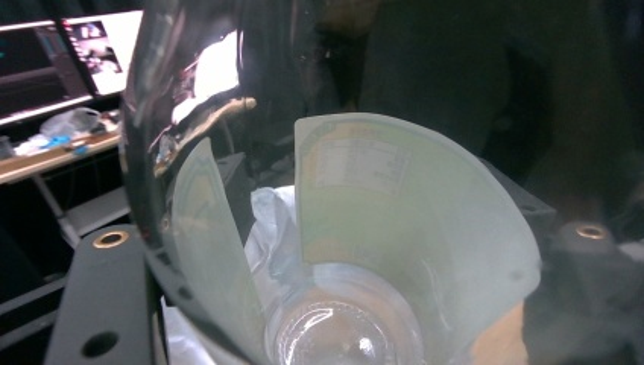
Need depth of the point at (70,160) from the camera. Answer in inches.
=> approx. 47.8 in
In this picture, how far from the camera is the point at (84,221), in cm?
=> approx. 159.9 cm
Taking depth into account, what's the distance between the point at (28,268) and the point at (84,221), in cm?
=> approx. 30.7 cm
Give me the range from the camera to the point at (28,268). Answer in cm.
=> approx. 134.3 cm
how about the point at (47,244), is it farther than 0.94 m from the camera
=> yes
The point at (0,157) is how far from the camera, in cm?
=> approx. 116.3 cm
